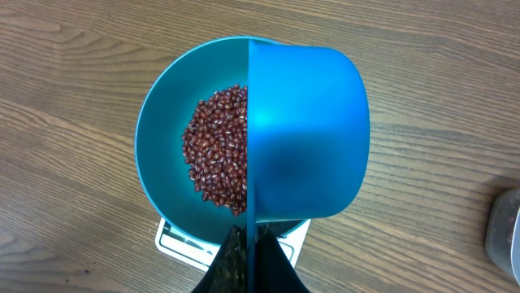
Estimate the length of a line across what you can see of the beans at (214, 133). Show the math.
Real size ~ 11.1 cm
Edges: (214, 92), (214, 204)
Apparent size = 204 - 92 = 112 px
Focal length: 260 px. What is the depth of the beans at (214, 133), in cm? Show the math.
Depth = focal length * real size / apparent size = 260 * 11.1 / 112 = 25.8 cm
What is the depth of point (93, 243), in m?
0.315
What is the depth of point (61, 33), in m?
0.363
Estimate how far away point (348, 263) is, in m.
0.276
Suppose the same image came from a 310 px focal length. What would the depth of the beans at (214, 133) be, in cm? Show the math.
Depth = focal length * real size / apparent size = 310 * 11.1 / 112 = 30.7 cm
